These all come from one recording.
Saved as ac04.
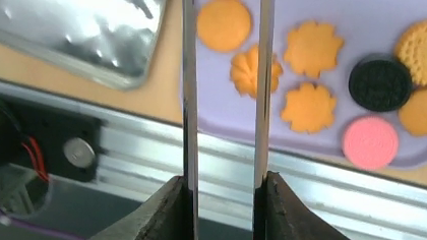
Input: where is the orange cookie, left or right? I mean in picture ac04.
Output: right
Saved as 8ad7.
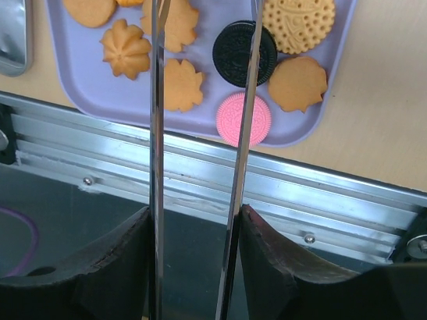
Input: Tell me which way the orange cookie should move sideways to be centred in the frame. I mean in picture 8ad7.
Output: right
